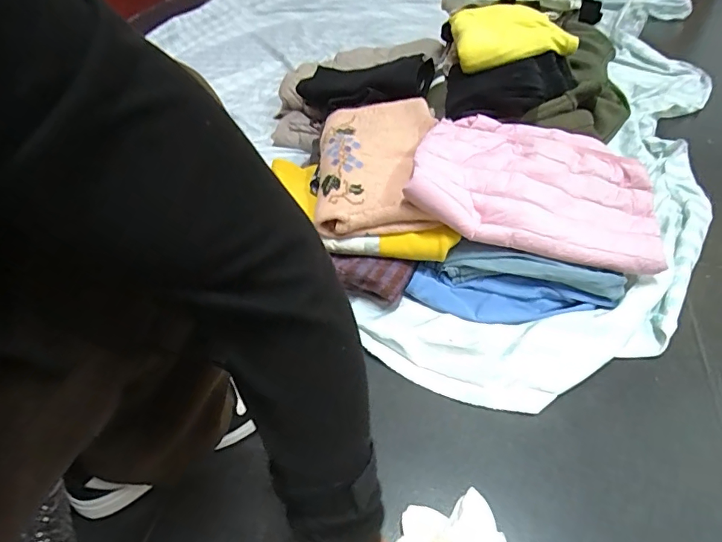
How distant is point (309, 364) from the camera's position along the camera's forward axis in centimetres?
27.2

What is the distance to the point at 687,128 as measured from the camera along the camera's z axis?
3.521 feet

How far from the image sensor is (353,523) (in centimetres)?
31.2

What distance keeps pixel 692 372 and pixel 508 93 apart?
48.6cm

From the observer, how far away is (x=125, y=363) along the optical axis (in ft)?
1.03

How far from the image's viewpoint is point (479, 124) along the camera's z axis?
2.448 ft

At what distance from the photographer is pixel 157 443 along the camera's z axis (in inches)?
16.42

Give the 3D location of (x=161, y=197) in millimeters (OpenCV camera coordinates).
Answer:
(-95, -35, 223)

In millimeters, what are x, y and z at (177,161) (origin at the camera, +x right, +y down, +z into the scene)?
(-87, -52, 221)

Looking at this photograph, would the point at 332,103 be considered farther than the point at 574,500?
Yes

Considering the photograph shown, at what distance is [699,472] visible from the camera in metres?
0.52

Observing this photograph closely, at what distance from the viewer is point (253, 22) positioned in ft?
5.67

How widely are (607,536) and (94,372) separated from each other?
1.655 ft

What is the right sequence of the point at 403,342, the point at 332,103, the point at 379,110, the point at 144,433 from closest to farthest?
the point at 144,433, the point at 403,342, the point at 379,110, the point at 332,103

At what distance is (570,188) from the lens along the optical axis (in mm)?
693

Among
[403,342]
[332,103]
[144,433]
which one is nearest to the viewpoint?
[144,433]

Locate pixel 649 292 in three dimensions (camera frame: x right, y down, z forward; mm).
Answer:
(412, 31, 667)

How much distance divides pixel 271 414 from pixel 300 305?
0.280 ft

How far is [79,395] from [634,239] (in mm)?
682

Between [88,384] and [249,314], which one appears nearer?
[249,314]

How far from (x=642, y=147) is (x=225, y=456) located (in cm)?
95.3

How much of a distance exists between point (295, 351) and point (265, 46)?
1485 mm

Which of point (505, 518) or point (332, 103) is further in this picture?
point (332, 103)
